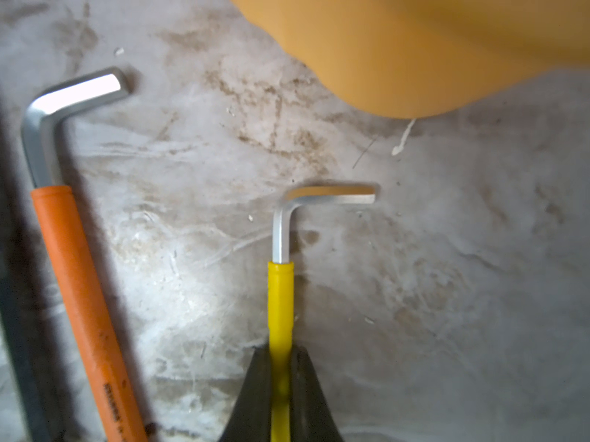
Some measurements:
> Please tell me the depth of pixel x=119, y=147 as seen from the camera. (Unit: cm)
9 cm
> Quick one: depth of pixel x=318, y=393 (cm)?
7 cm
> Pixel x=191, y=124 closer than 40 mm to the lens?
no
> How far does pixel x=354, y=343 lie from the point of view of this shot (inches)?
4 in
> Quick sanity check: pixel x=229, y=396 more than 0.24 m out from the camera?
no
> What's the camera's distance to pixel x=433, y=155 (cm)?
9 cm
